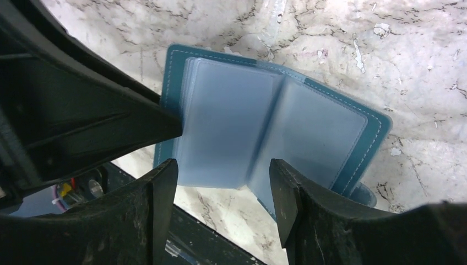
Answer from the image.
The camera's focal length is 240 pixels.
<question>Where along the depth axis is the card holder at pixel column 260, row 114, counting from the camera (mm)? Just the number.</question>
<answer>164</answer>
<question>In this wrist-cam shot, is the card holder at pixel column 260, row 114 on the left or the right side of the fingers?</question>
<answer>right</answer>
